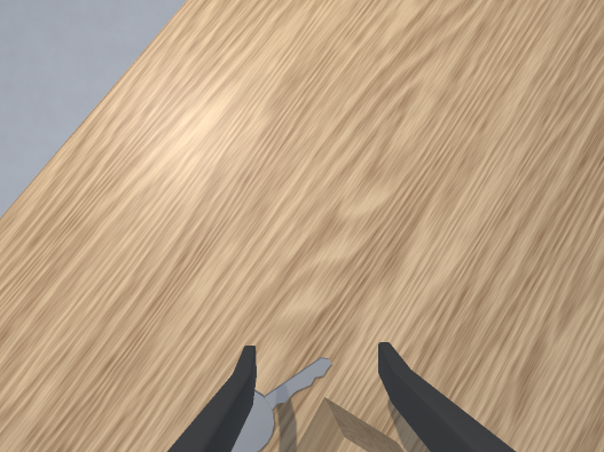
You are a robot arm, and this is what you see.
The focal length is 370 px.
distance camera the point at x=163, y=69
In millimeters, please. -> 182 mm
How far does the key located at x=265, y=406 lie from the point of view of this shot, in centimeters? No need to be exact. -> 17 cm
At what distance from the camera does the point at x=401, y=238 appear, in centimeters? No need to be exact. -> 19 cm
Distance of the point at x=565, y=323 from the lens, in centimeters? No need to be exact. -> 20 cm
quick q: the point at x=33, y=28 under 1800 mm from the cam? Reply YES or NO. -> YES
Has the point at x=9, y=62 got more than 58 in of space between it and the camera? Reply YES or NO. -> NO
